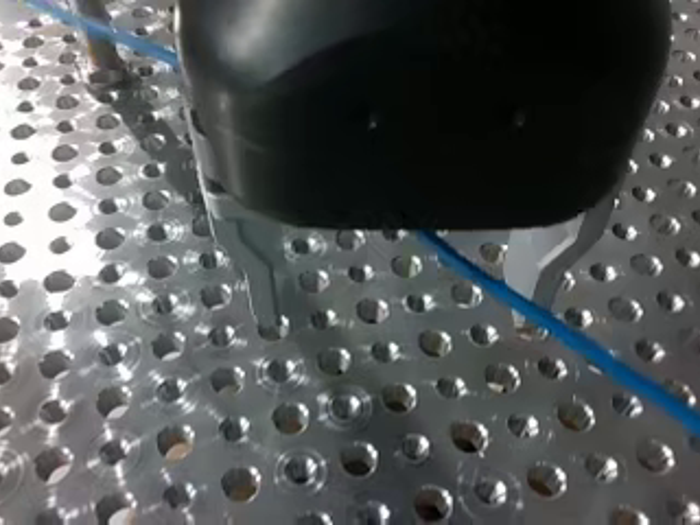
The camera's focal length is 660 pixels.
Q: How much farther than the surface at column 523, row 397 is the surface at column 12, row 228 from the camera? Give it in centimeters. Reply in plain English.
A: Relative to the surface at column 523, row 397, the surface at column 12, row 228 is further back by 3.3 centimeters.
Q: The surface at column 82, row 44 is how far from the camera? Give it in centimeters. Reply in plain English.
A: From where the picture was taken, the surface at column 82, row 44 is about 26.7 centimeters away.
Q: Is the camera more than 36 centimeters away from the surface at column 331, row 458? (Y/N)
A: N.
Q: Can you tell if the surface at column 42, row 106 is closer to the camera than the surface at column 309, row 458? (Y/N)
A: N.
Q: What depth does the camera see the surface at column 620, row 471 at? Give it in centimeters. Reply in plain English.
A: The range from the camera to the surface at column 620, row 471 is 15.9 centimeters.
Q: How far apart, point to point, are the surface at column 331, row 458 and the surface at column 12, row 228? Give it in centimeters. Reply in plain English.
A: The surface at column 12, row 228 lies at a distance from the surface at column 331, row 458 of about 12.3 centimeters.
